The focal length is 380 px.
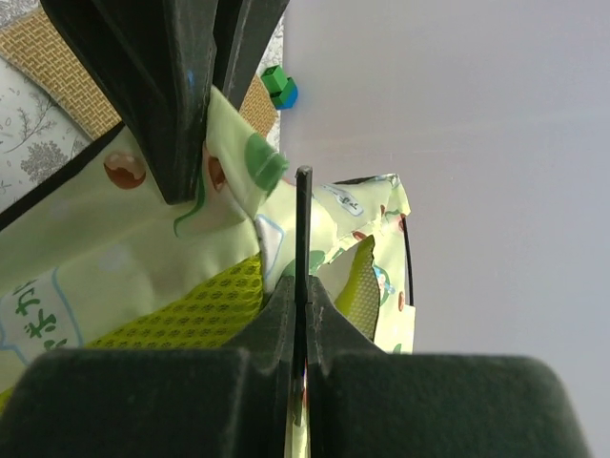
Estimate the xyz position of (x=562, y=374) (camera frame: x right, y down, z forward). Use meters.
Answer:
(0.374, 0.205, 0.538)

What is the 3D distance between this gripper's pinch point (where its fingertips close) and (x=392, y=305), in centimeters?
19.8

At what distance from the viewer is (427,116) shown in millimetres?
635

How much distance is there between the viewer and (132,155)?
13.4 centimetres

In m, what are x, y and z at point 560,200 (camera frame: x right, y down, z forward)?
(0.370, -0.047, 0.537)

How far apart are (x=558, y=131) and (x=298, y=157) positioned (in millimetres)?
448

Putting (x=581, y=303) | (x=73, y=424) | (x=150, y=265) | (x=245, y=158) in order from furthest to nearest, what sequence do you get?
(x=581, y=303) > (x=150, y=265) > (x=245, y=158) > (x=73, y=424)

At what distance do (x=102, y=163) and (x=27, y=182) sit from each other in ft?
1.165

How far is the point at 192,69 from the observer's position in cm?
10.6

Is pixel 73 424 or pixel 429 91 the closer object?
pixel 73 424

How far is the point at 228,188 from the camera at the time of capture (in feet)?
0.398

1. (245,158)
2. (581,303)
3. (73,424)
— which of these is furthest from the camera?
(581,303)

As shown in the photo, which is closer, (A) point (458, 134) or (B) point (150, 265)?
(B) point (150, 265)

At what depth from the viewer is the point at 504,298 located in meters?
0.577

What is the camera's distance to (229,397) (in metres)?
0.033

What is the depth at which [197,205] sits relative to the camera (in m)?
0.132

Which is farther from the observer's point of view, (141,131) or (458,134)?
(458,134)

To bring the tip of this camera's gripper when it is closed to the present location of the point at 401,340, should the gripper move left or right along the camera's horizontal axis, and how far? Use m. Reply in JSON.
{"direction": "right", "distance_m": 0.088}

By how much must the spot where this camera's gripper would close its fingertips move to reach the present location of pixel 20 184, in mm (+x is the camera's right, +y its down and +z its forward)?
(-306, -72, 250)

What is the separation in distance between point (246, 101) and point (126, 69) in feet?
1.944

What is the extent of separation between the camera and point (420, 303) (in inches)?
25.46

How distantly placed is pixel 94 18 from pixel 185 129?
4.6cm

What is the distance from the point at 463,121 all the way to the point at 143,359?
66.2cm

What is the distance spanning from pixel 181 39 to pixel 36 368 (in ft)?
0.302

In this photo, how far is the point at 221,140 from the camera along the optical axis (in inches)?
4.55

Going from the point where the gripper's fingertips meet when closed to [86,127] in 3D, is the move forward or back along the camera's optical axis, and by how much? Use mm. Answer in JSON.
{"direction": "forward", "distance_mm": 290}

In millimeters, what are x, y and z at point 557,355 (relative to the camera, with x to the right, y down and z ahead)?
(368, 178, 541)
